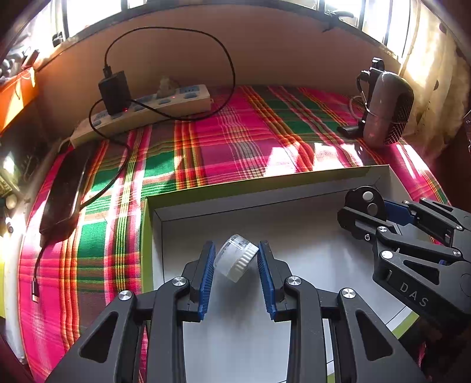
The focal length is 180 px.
Prompt: If the power strip tows the white ribbed lid behind it, which way is the pair heading in the image, left or right? Answer in JSON.
Response: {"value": "left"}

Prompt: If the arm is centered on the power strip and needs to be centered on the white ribbed lid, does it move right or left in the camera view? Answer in JSON.
Response: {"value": "right"}

Prompt: By the rule that equal-sized things look smaller with distance, which of two equal-sized objects at these positions would seem largest, the power strip or the white ribbed lid? Answer in JSON.
Response: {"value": "the white ribbed lid"}

